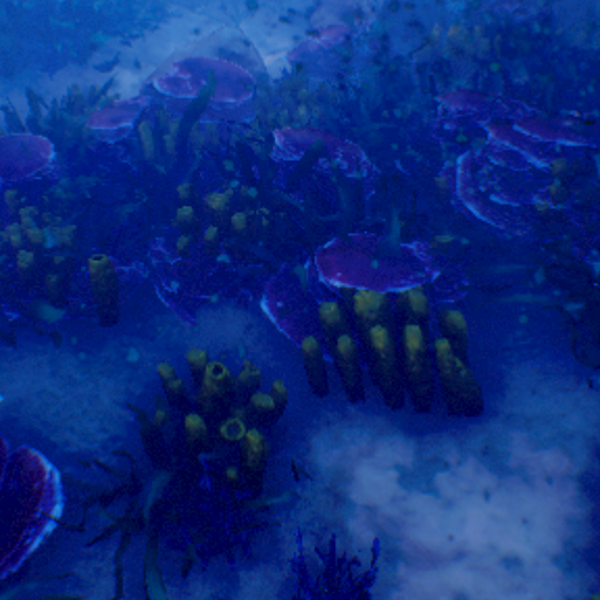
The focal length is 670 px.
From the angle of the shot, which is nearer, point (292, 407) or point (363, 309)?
point (363, 309)

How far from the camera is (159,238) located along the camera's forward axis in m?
5.87

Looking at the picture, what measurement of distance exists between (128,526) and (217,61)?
611cm

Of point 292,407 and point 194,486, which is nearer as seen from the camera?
point 194,486

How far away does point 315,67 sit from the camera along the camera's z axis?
9.84 metres

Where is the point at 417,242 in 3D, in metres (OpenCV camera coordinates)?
(0.96, -0.51, 5.52)

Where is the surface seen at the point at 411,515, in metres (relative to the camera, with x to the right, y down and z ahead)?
(0.67, 1.28, 4.36)

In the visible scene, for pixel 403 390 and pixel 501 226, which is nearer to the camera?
pixel 403 390

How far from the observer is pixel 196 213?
6442mm

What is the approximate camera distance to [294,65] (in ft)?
31.8

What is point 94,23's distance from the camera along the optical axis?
30.2 ft

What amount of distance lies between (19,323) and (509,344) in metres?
3.85

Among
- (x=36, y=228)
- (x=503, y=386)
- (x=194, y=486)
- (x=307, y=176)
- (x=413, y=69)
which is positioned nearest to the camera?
(x=194, y=486)

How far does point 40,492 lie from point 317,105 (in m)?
5.62

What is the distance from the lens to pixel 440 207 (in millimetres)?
6207

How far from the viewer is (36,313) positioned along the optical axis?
5053 millimetres

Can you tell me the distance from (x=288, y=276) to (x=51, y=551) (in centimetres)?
270

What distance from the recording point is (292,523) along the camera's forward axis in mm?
4375

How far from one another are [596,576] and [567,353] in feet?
4.87

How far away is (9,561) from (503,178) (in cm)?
450

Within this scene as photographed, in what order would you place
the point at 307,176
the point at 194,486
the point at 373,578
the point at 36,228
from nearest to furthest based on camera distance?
the point at 373,578 → the point at 194,486 → the point at 36,228 → the point at 307,176

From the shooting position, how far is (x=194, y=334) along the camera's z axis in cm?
551

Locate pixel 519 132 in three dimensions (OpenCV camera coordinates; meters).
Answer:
(1.94, -1.52, 5.84)
